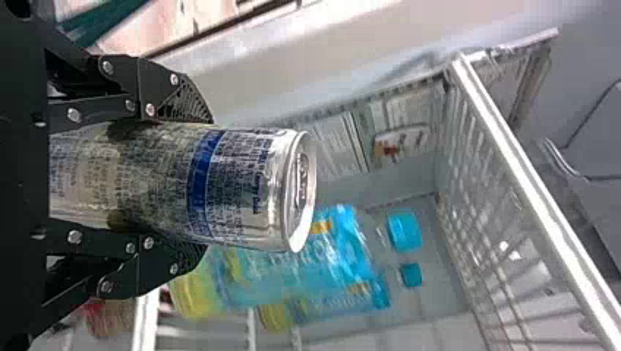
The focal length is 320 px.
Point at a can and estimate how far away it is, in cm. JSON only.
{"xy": [214, 185], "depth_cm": 12.0}
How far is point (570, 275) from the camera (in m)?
0.175
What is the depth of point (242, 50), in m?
0.260
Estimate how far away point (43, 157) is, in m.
0.081
